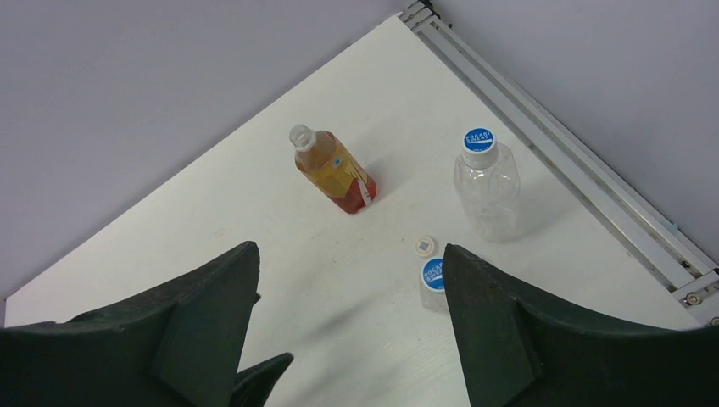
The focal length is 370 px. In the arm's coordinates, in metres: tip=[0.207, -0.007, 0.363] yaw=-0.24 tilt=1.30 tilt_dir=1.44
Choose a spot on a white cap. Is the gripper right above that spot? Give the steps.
White cap: pixel (480, 153)
Going straight down, the gripper lands at: (464, 324)
Offset right in the image: about 0.053 m
Offset up in the image: about 0.120 m
Image right, in the arm's axes = (cos(yaw), sin(yaw)) = (cos(-0.24), sin(-0.24)) = (0.971, -0.238)
Image up, in the arm's axes = (-sin(yaw), cos(yaw)) = (0.238, 0.971)
Move = offset right * image right + offset up * image up = 0.053 * (0.971, -0.238) + 0.120 * (0.238, 0.971) = (0.080, 0.104) m
New position = tip + move = (0.207, -0.007) + (0.080, 0.104) = (0.287, 0.097) m
Distance to move = sqrt(0.080^2 + 0.104^2) = 0.131 m
Lined up (within 0.02 m)? 0.131 >= 0.02, so no
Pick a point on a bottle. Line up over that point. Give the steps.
Bottle: pixel (328, 165)
Going straight down, the gripper lands at: (464, 324)
Offset right in the image: about -0.131 m
Offset up in the image: about 0.188 m
Image right, in the arm's axes = (cos(yaw), sin(yaw)) = (cos(-0.24), sin(-0.24)) = (0.971, -0.238)
Image up, in the arm's axes = (-sin(yaw), cos(yaw)) = (0.238, 0.971)
Move = offset right * image right + offset up * image up = -0.131 * (0.971, -0.238) + 0.188 * (0.238, 0.971) = (-0.082, 0.214) m
New position = tip + move = (0.207, -0.007) + (-0.082, 0.214) = (0.125, 0.207) m
Distance to move = sqrt((-0.082)^2 + 0.214^2) = 0.229 m
Lined up before the move (within 0.02 m)? 0.229 >= 0.02, so no
